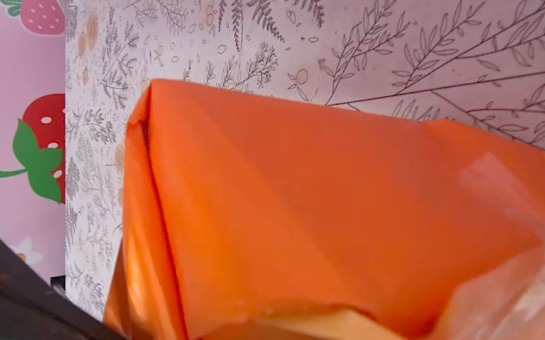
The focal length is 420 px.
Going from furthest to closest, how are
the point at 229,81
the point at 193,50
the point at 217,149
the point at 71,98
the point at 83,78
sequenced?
the point at 71,98
the point at 83,78
the point at 193,50
the point at 229,81
the point at 217,149

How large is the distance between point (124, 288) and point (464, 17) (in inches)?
6.45

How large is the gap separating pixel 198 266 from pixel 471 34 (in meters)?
0.155

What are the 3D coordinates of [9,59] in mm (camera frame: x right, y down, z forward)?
(-387, -151, 597)

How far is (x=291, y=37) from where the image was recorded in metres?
0.256

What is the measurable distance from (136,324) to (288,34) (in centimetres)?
19.7

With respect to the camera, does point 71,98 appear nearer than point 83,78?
No

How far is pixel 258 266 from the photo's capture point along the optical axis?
69 mm

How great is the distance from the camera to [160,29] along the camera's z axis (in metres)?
0.375

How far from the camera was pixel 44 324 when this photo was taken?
9.2 centimetres

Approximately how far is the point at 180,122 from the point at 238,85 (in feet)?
0.677

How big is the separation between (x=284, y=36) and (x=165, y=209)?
19.3 cm

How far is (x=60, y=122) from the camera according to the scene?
25.75 inches

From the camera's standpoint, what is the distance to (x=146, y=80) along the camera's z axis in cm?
39.8

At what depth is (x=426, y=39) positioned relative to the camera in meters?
0.197

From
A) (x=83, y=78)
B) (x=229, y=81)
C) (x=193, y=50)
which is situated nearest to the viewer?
(x=229, y=81)

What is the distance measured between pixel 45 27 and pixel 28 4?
35 millimetres

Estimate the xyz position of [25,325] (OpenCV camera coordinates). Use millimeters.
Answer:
(-57, 34, 89)

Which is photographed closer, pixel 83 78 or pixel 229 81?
pixel 229 81

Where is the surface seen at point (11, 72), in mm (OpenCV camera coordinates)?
(-388, -134, 599)

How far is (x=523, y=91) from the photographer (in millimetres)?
169

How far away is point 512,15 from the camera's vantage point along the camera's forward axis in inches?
6.80
